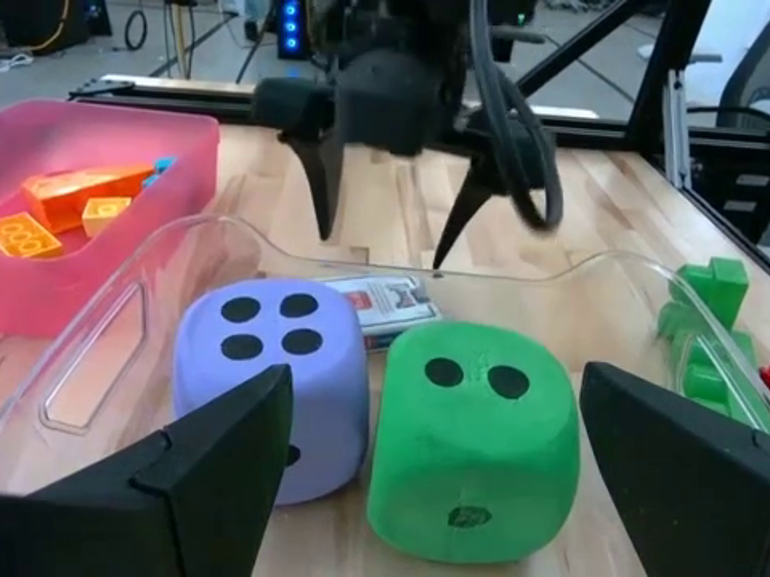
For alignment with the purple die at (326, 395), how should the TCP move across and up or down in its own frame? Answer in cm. It's 3.9 cm left and 5.8 cm down.
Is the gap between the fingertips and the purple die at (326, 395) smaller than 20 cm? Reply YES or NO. YES
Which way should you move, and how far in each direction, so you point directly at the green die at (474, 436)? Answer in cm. I'd say 1.8 cm right and 5.7 cm down.
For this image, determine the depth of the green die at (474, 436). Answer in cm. 18.8 cm from the camera.
